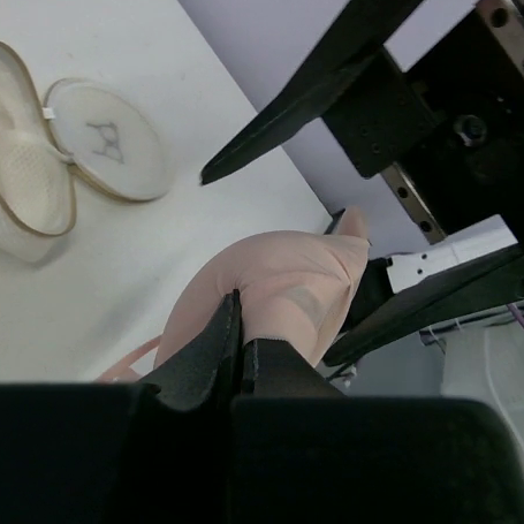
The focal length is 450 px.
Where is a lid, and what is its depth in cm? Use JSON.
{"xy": [105, 137], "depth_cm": 51.1}
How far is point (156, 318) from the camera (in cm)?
47.2
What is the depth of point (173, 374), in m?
0.082
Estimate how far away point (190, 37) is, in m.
0.723
